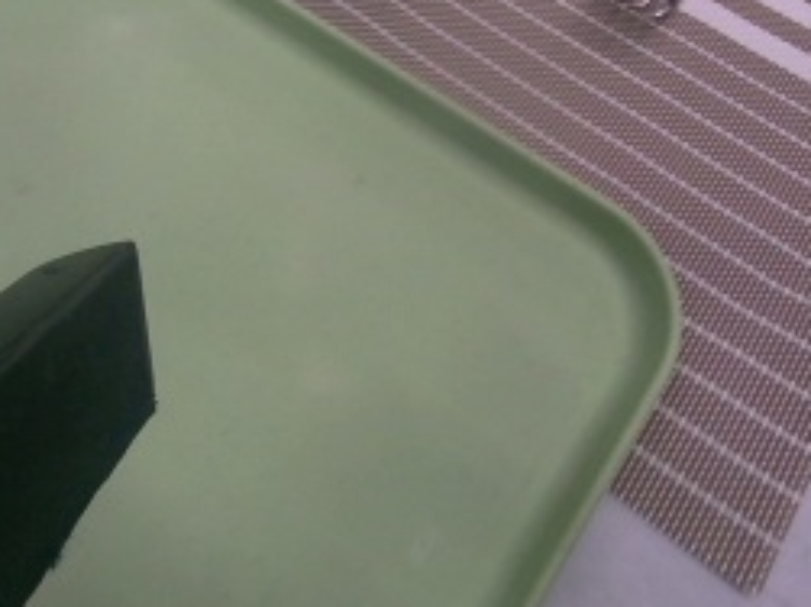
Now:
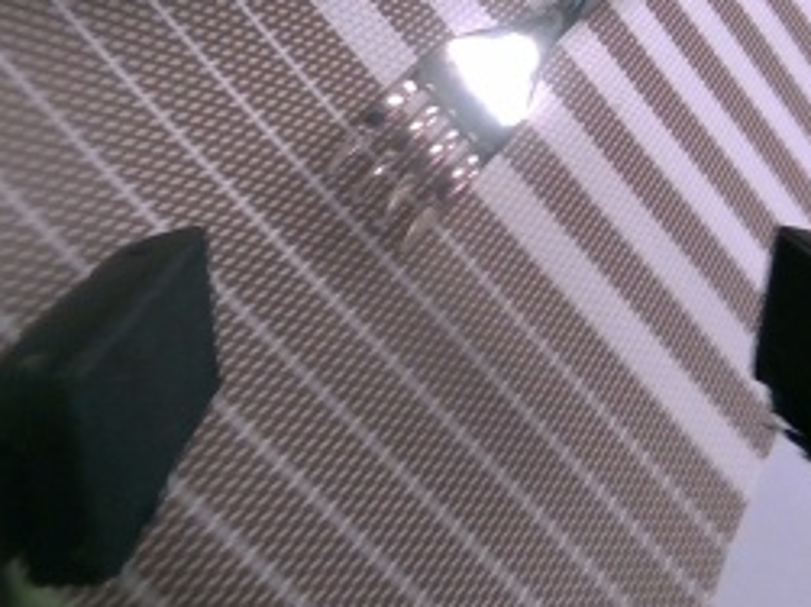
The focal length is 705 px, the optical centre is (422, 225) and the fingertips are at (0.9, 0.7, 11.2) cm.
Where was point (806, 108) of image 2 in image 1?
out of view
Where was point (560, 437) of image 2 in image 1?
[775, 123]
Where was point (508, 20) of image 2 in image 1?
out of view
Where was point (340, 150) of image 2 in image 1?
[600, 4]
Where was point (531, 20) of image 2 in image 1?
out of view
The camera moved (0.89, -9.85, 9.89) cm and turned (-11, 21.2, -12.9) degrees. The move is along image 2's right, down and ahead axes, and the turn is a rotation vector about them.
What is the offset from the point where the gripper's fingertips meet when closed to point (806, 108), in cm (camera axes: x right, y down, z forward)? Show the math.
Match in image 1: out of view, so can't triangulate
Depth ~ 19.5 cm
Right of the camera = (x - centre x) * depth / focal length = (806 - 422) * 19.5 / 705 = 10.6 cm
Down from the camera = (y - centre y) * depth / focal length = (108 - 225) * 19.5 / 705 = -3.2 cm
From the fingertips = (right, down, depth) - fingertips = (10.6, -3.2, 19.5) - (0.9, 0.7, 11.2) = (9.7, -3.9, 8.3) cm
If I closed now, would that point be between the fingertips? no
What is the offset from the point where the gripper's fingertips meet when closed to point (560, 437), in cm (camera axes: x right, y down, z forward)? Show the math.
Match in image 1: (775, 123)
Lens distortion: small
Corrected for the turn = (775, 123) rotated by (11, -21.2, 12.9) degrees = (524, 47)
Disparity in y = 47 - 437 = -390 px
Pixels from centre = 47 - 225 = -178 px
Depth = (focal length * move down - pixels from centre * move ahead) / disparity = (705 * (-9.85) - (-178) * 9.89) / (-390) = (-6944.25 - (-1760.42)) / (-390) = -5183.83 / (-390) = 13.3 cm
Right of the camera = (x - centre x) * depth / focal length = (560 - 422) * 13.3 / 705 = 2.6 cm
Down from the camera = (y - centre y) * depth / focal length = (437 - 225) * 13.3 / 705 = 4.0 cm
From the fingertips = (right, down, depth) - fingertips = (2.6, 4.0, 13.3) - (0.9, 0.7, 11.2) = (1.7, 3.3, 2.1) cm
If I closed now, would that point be between the fingertips? no
